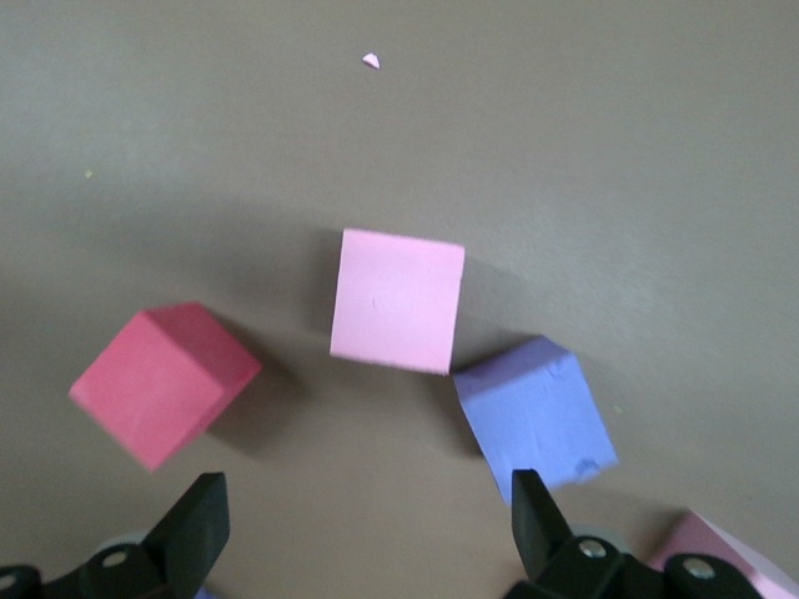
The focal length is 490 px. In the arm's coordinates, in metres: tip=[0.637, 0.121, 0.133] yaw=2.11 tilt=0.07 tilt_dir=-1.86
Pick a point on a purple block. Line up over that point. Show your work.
Purple block: at (528, 406)
Going straight down, the gripper lands at: (393, 383)
Error right in the picture ≈ 0.070 m
Error up in the picture ≈ 0.002 m
Picture right, in the arm's axes = (cos(yaw), sin(yaw)) = (cos(2.11), sin(2.11)) = (-0.513, 0.858)
Picture up, in the arm's axes = (-sin(yaw), cos(yaw)) = (-0.858, -0.513)
Move = error right * picture right + error up * picture up = 0.070 * (-0.513, 0.858) + 0.002 * (-0.858, -0.513) = (-0.038, 0.059) m
Target = tip + move = (0.637, 0.121) + (-0.038, 0.059) = (0.599, 0.180) m
Length of the move = sqrt((-0.038)^2 + 0.059^2) = 0.070 m
Lined up before moving (within 0.02 m)? 0.070 >= 0.02, so no
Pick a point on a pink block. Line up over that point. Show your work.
Pink block: at (172, 368)
Going straight down, the gripper lands at: (393, 383)
Error right in the picture ≈ -0.107 m
Error up in the picture ≈ 0.021 m
Picture right, in the arm's axes = (cos(yaw), sin(yaw)) = (cos(2.11), sin(2.11)) = (-0.513, 0.858)
Picture up, in the arm's axes = (-sin(yaw), cos(yaw)) = (-0.858, -0.513)
Move = error right * picture right + error up * picture up = -0.107 * (-0.513, 0.858) + 0.021 * (-0.858, -0.513) = (0.037, -0.103) m
Target = tip + move = (0.637, 0.121) + (0.037, -0.103) = (0.674, 0.018) m
Length of the move = sqrt(0.037^2 + (-0.103)^2) = 0.109 m
Lined up before moving (within 0.02 m)? 0.109 >= 0.02, so no
